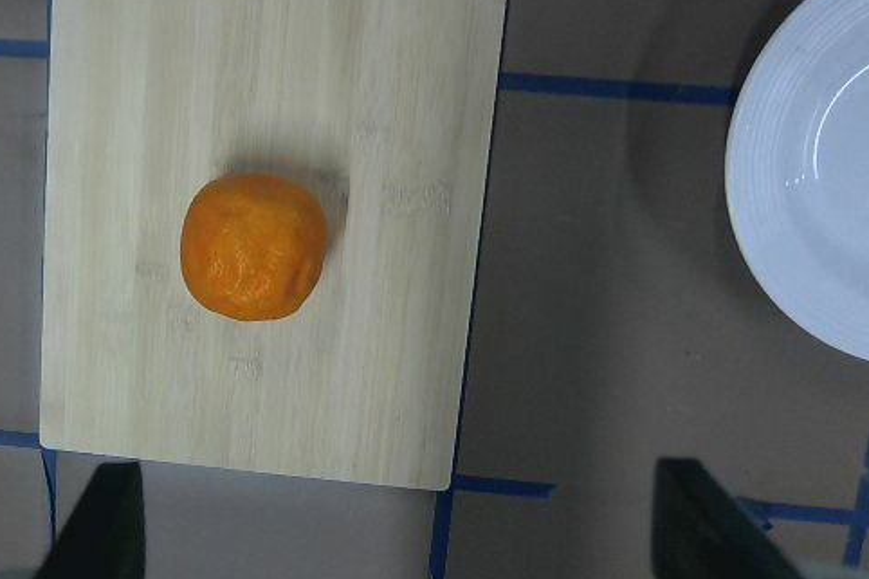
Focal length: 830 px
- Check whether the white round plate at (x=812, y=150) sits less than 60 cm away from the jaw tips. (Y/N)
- Y.
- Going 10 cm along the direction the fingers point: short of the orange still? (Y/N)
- Y.
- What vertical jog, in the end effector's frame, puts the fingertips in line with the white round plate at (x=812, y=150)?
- 4.6 cm up.
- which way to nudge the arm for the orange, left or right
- Left.
